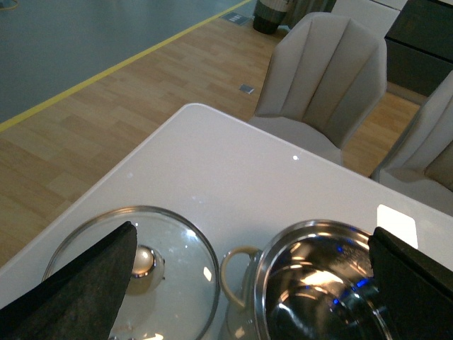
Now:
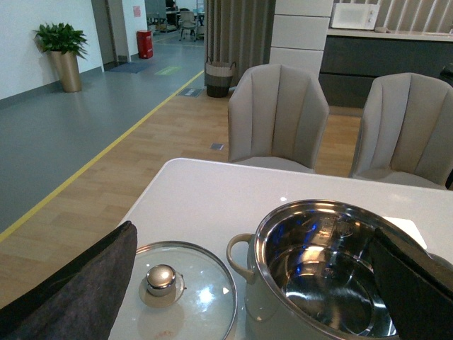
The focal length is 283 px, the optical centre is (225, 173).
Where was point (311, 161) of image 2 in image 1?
[342, 141]
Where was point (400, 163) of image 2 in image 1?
[437, 173]
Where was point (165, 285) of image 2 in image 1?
[142, 274]
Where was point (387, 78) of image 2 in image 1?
out of view
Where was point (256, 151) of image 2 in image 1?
[286, 112]
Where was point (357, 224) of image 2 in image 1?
hidden
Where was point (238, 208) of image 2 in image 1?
[250, 186]
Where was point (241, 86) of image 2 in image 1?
[295, 31]
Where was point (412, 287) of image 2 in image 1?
on the gripper
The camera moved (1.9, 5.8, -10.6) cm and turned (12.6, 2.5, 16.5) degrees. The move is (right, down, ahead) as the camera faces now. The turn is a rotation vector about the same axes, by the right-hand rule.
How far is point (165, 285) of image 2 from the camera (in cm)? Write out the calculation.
In image 1: (142, 274)
Lens distortion: small
Without the rotation = (142, 274) rotated by (-12.6, -2.5, -16.5) degrees = (164, 378)
Shift in y = 378 - 285 = 93 px
Pixels from centre = 378 - 173 = 205 px
Depth = (focal length * move down - pixels from centre * move ahead) / shift = (283 * 5.8 - 205 * (-10.6)) / 93 = (1641.4 - (-2173)) / 93 = 3814.4 / 93 = 41.0 cm
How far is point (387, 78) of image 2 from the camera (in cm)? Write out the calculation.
In image 1: out of view, so can't triangulate
Depth ≈ 125.4 cm
